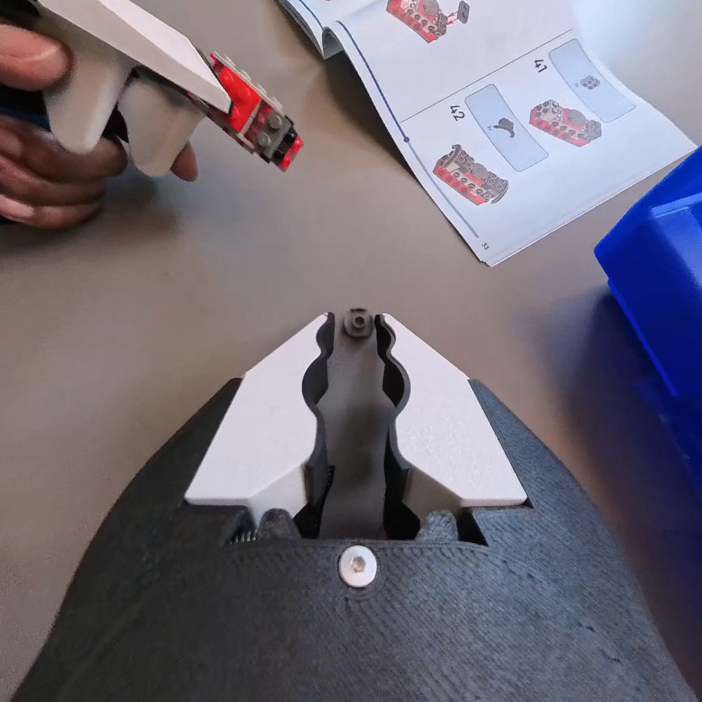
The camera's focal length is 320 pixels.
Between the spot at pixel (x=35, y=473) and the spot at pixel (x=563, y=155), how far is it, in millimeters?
320 mm
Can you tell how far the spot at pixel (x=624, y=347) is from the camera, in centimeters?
14.1 cm
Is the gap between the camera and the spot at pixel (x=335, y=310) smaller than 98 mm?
no
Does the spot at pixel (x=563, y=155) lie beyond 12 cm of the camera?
yes
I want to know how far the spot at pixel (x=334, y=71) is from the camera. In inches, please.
8.1 in
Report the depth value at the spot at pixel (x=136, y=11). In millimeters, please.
112 mm
